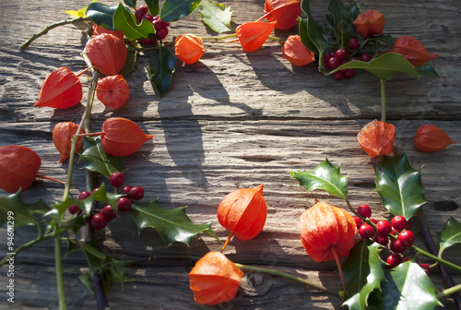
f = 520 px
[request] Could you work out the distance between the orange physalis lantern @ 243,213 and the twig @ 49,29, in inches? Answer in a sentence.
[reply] I get 12.0 in.
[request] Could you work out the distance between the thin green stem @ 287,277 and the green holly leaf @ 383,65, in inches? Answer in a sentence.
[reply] I get 8.3 in.
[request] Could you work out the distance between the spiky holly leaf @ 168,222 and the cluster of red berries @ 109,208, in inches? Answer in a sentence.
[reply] I get 1.9 in.
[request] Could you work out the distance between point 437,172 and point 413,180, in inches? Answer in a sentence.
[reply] I get 1.8 in.
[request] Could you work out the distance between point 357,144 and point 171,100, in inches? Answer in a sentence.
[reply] I get 7.4 in.
